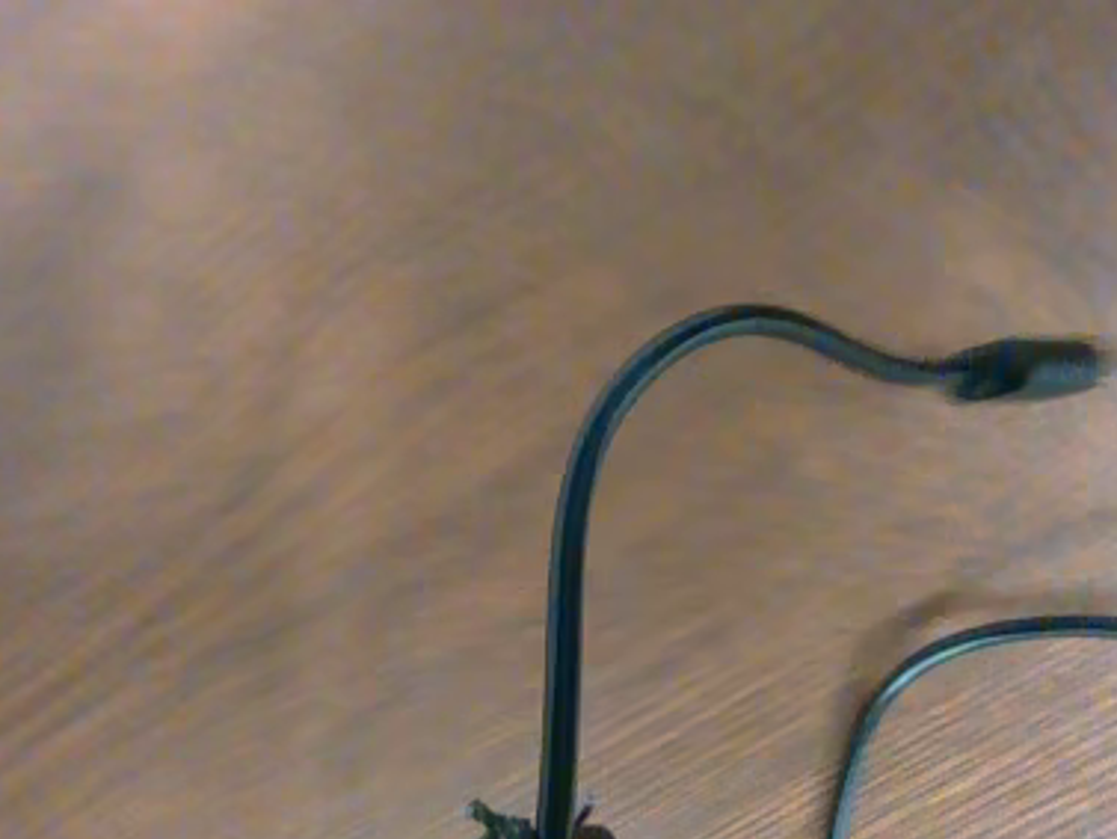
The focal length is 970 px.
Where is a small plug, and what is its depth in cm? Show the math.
Position in the image: (1017, 369)
Opposite edges: (960, 371), (1099, 366)
Size in pixels = √((1099 - 960)² + (371 - 366)²) = 139 px
Real size ≈ 2.2 cm
Depth = focal length × real size / size in pixels = 970 × 2.2 / 139 = 15.4 cm
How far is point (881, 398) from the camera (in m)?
0.17
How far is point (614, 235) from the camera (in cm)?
17.8
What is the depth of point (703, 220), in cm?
17.4
